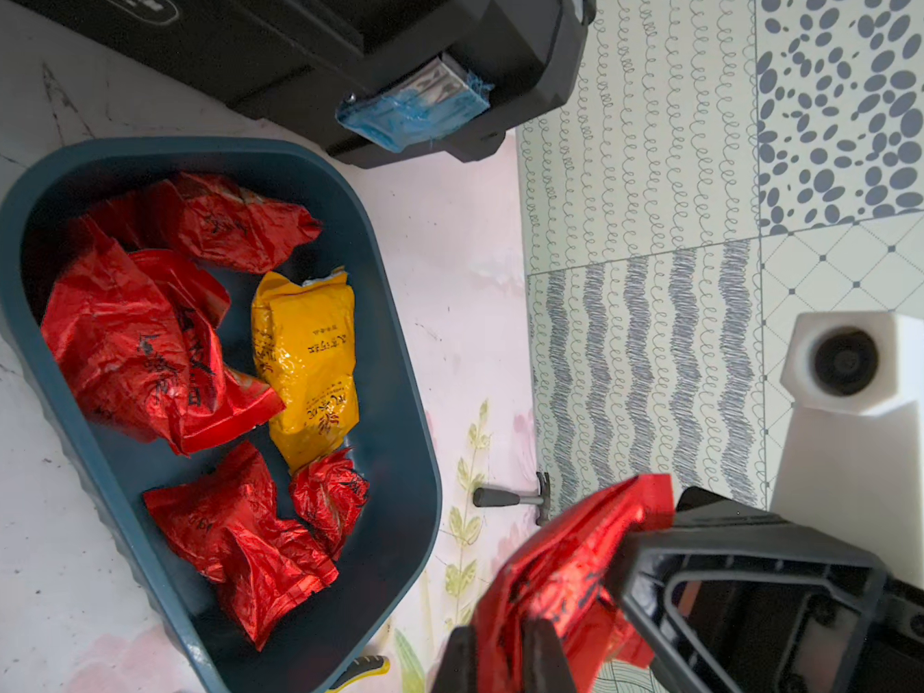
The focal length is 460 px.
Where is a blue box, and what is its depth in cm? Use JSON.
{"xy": [396, 417], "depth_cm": 31.0}
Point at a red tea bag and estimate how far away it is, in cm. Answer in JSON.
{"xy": [562, 557], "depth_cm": 10.1}
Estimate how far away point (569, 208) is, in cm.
63.1
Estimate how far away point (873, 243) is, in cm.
46.8
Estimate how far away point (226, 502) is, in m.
0.227
